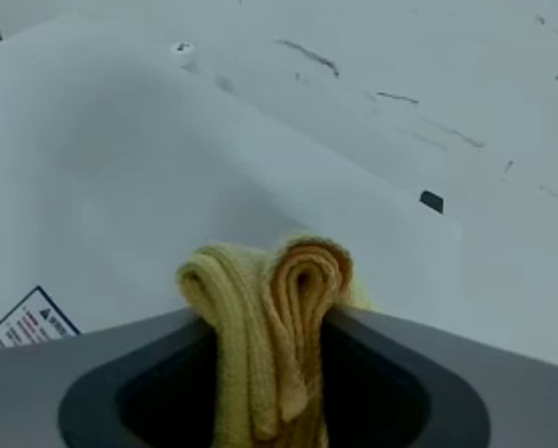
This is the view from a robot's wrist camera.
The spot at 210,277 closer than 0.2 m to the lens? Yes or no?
Yes.
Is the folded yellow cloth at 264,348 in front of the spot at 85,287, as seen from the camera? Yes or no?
Yes.
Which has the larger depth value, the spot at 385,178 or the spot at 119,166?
The spot at 385,178 is farther.
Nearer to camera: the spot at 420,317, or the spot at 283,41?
The spot at 420,317, it seems.
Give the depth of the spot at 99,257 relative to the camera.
0.137 m, roughly.
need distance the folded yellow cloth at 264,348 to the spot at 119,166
~0.137 m
